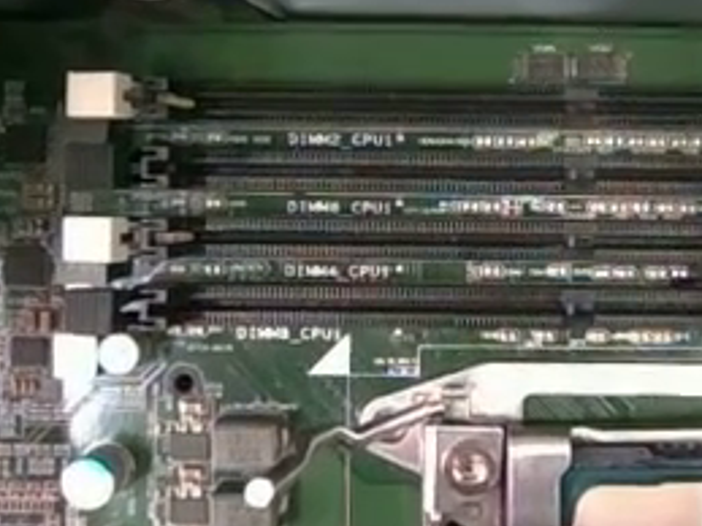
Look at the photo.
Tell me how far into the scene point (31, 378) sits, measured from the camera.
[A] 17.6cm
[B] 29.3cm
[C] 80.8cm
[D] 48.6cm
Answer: [A]
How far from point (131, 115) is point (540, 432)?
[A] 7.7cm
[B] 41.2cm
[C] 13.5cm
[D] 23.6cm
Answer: [A]
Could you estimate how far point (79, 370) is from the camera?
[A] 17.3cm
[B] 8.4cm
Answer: [A]
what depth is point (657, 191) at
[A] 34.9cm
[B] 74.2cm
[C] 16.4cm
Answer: [C]
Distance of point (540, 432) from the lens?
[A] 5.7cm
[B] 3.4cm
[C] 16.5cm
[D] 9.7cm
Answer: [C]
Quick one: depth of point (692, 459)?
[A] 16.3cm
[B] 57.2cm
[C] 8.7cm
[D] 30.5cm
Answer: [A]
